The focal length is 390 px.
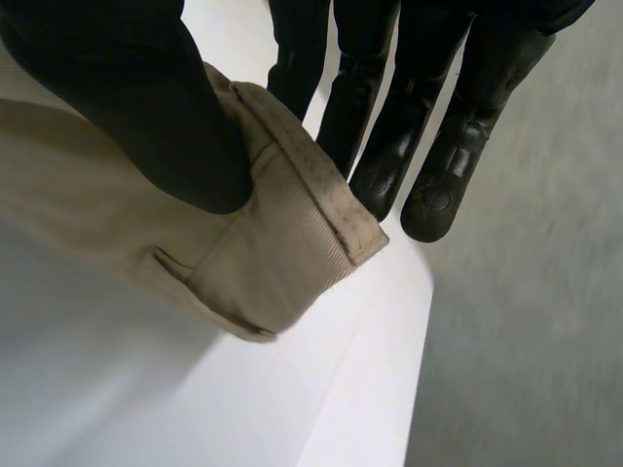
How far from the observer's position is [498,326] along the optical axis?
709 millimetres

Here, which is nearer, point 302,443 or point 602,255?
point 302,443

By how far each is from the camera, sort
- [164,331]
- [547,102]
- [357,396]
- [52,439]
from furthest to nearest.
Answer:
1. [547,102]
2. [357,396]
3. [164,331]
4. [52,439]

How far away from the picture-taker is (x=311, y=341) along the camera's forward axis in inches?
13.31

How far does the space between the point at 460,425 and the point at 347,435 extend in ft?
2.088

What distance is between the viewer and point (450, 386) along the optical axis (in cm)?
80.0

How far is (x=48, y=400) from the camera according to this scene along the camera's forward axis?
6.69 inches

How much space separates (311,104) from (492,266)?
1.370 ft

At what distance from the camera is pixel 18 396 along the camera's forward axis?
0.532ft

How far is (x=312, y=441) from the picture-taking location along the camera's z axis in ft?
0.951

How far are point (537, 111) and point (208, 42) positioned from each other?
47.3cm

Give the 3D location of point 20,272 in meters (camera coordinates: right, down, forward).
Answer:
(-0.137, 0.020, 0.181)

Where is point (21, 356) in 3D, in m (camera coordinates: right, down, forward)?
(-0.127, 0.056, 0.168)

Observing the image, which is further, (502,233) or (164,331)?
(502,233)

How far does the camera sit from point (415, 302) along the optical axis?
0.588 meters

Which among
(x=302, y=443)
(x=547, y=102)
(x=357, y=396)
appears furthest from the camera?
(x=547, y=102)

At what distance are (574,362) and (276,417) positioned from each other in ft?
2.146

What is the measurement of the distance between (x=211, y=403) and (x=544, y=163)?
23.08 inches

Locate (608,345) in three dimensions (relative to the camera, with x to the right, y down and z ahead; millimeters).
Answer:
(513, 197, 647)

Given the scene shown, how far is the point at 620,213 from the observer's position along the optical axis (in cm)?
57.1

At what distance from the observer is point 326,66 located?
645 millimetres

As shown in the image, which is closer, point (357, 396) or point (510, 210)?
point (357, 396)

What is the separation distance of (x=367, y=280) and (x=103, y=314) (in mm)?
336
